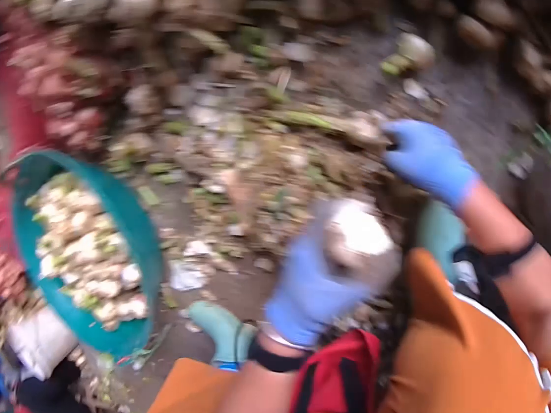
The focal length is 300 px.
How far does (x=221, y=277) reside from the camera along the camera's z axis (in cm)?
65.7

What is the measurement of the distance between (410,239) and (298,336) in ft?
0.98

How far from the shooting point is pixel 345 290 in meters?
0.25

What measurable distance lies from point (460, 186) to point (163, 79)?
465mm

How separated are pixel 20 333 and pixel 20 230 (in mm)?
632

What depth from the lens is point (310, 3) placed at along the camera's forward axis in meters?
0.37

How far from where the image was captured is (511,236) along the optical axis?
0.25m

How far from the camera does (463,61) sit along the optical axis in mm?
383

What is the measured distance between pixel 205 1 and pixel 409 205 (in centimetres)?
42.7

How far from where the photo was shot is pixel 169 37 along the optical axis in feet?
1.24

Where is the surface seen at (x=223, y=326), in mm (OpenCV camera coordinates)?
(-121, 281, 657)

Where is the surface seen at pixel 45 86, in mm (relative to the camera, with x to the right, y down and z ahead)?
(-430, -225, 412)

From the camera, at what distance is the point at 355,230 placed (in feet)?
0.81

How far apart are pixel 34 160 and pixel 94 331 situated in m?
0.54

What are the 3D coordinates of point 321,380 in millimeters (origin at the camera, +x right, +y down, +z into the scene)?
(66, 247, 375)

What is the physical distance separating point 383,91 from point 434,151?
18.0cm

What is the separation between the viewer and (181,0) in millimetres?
287

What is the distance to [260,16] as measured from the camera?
394 millimetres
